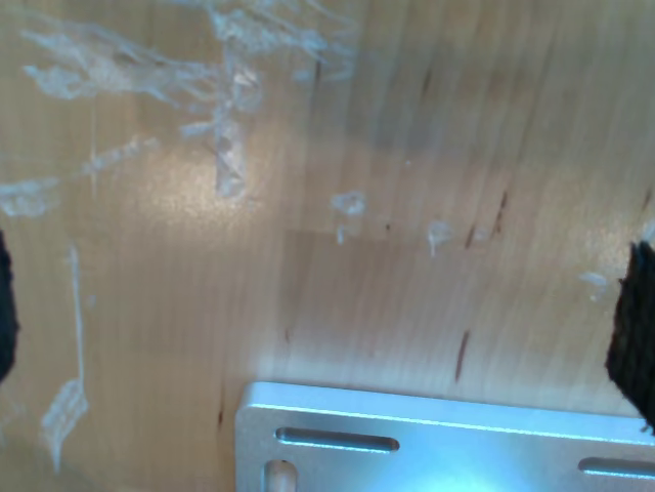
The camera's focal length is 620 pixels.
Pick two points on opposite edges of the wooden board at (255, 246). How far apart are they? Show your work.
True size ≈ 13.2 cm
Opposite edges: (9, 246), (627, 246)
Apparent size = 627 - 9 = 618 px
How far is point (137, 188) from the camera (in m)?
0.128
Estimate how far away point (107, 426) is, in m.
0.166
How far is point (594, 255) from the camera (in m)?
0.129
